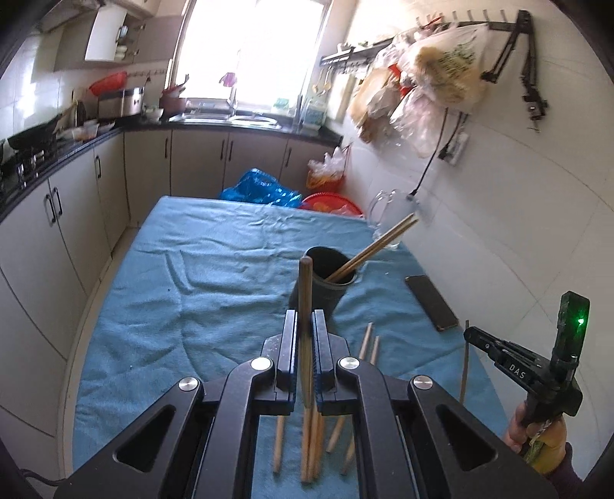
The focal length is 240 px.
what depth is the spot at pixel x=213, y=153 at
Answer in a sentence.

In camera coordinates, the spot at pixel x=213, y=153 has a depth of 1.30 m.

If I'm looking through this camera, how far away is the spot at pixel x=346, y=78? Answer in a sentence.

The z-distance from the camera to the spot at pixel x=346, y=78 is 1.25 m.

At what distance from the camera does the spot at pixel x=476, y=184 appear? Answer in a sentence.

The spot at pixel x=476, y=184 appears at a camera distance of 0.54 m.

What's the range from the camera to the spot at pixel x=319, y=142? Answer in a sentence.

The estimated depth of the spot at pixel x=319, y=142 from the camera is 1.40 m.

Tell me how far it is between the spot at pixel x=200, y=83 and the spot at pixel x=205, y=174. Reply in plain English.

Straight-line distance, the spot at pixel x=200, y=83 to the spot at pixel x=205, y=174: 0.93 m.

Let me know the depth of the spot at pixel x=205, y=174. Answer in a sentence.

The picture puts the spot at pixel x=205, y=174 at a depth of 1.36 m.

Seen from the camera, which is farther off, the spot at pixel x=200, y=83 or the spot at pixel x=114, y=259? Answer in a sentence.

Between the spot at pixel x=200, y=83 and the spot at pixel x=114, y=259, the more distant from the lens is the spot at pixel x=200, y=83.

